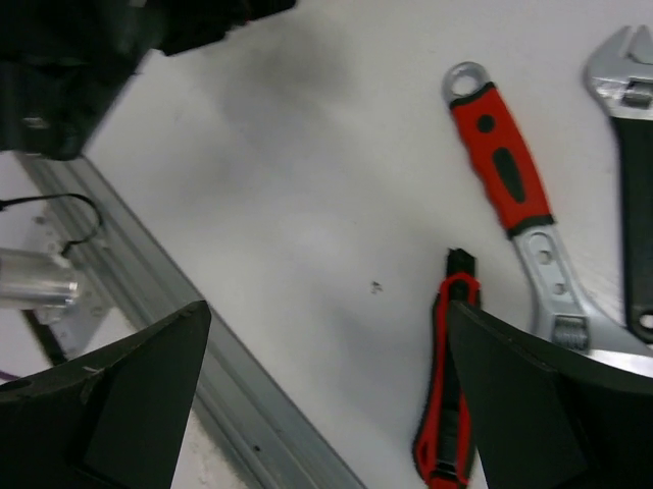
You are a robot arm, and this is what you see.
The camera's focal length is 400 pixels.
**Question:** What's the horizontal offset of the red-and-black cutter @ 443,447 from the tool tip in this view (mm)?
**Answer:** 71 millimeters right

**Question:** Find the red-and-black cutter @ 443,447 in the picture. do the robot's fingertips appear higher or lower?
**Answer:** higher

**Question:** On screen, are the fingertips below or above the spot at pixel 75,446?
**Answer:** above

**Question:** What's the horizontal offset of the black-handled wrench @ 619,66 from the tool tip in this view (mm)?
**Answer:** 179 millimeters right

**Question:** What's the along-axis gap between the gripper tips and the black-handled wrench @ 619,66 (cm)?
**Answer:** about 16.0 centimeters

